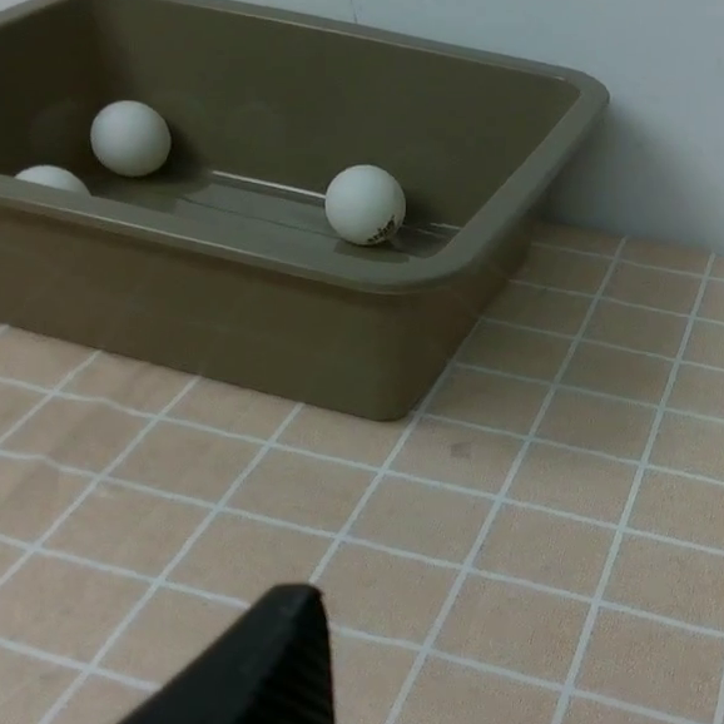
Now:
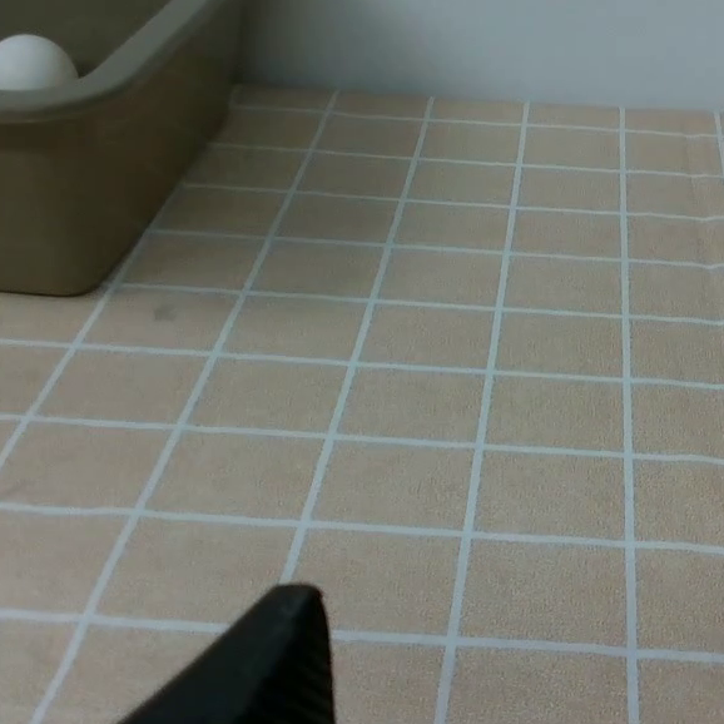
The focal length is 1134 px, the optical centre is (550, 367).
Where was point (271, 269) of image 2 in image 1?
[554, 418]
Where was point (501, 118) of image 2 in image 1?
out of view
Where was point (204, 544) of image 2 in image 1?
[479, 694]
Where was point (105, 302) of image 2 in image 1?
[411, 431]
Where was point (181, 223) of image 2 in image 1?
[478, 359]
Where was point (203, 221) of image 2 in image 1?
[498, 358]
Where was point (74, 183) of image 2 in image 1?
[407, 333]
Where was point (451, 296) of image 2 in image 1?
[717, 471]
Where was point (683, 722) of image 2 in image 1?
out of view
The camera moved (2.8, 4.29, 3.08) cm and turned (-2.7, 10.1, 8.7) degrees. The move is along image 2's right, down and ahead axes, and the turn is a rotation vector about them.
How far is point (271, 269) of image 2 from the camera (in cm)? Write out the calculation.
In image 1: (554, 418)
Lens distortion: small
With the camera's turn undone = (554, 418) rotated by (2.7, -10.1, -8.7) degrees = (357, 379)
Parallax in y = 379 - 269 = 110 px
Pixels from centre = 379 - 367 = 12 px
Depth = (focal length · move down - pixels from centre · move ahead) / parallax = (1134 · 4.29 - 12 · 3.08) / 110 = (4864.86 - 36.96) / 110 = 4827.9 / 110 = 43.9 cm
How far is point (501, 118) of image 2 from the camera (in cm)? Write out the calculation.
In image 1: out of view, so can't triangulate
Depth by eye ≈ 56.0 cm
